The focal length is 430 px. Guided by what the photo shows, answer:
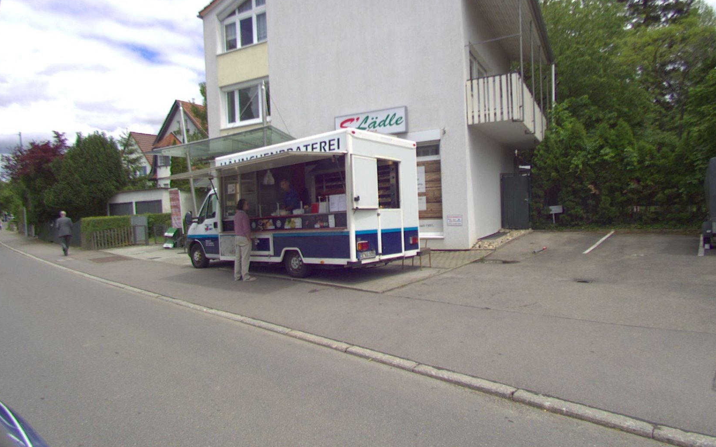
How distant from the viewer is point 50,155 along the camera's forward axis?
935 inches

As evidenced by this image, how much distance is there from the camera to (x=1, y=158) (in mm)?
30005

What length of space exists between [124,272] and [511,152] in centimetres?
1526

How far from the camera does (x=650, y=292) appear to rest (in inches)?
254

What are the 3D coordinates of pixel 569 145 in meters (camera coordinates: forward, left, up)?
(14.56, -7.20, 2.58)

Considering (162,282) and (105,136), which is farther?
(105,136)

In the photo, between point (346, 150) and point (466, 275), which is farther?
point (466, 275)

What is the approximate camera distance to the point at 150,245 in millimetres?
19541

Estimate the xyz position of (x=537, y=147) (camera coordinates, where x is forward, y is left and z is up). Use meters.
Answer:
(18.10, -7.60, 3.13)

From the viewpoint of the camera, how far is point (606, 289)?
22.4ft

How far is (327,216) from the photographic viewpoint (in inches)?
317

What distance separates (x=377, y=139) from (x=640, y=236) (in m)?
9.29

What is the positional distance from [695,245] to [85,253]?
68.2ft

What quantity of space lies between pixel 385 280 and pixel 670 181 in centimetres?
1015

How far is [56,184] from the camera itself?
78.0 ft

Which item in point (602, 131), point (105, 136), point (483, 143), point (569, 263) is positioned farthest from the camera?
point (105, 136)

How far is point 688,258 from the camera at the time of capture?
29.6ft

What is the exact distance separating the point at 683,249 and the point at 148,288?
12194 mm

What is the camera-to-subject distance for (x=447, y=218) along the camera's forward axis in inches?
485

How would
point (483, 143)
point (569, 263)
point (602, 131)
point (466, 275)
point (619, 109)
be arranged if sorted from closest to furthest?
1. point (466, 275)
2. point (569, 263)
3. point (483, 143)
4. point (602, 131)
5. point (619, 109)

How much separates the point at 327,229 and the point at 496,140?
9.98 m

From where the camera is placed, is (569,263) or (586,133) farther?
(586,133)

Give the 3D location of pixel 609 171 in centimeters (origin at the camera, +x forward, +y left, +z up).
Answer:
(1374, -807, 162)
